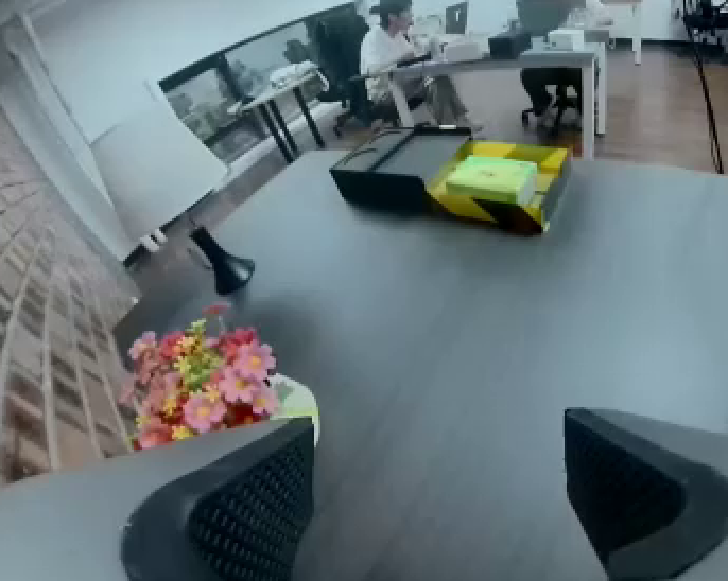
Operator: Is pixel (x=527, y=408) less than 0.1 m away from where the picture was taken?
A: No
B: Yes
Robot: A: No
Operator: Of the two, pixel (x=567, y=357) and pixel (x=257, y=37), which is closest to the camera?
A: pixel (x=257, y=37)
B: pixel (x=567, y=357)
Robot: B: pixel (x=567, y=357)
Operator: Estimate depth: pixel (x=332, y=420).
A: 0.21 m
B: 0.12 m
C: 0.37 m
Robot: C: 0.37 m
